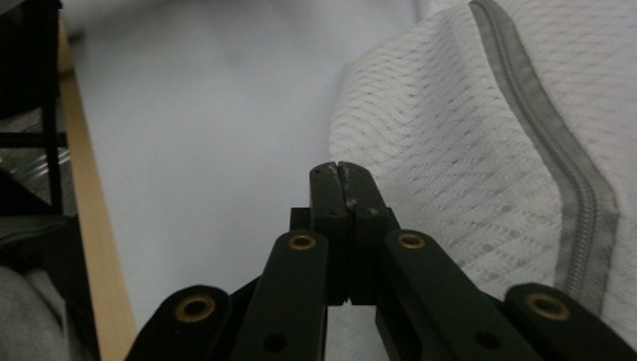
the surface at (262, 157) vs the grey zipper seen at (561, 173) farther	surface at (262, 157)
